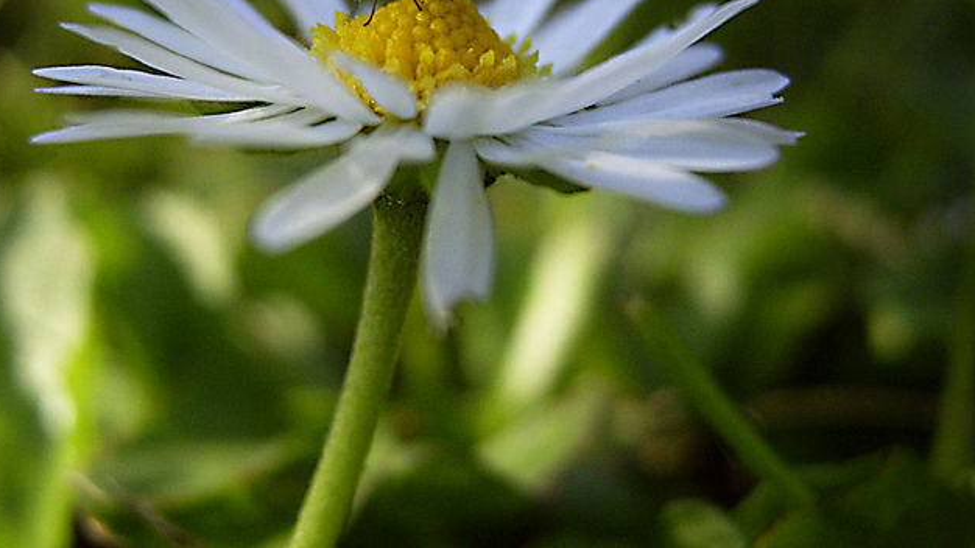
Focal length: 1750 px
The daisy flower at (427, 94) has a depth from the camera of 5.5 cm.
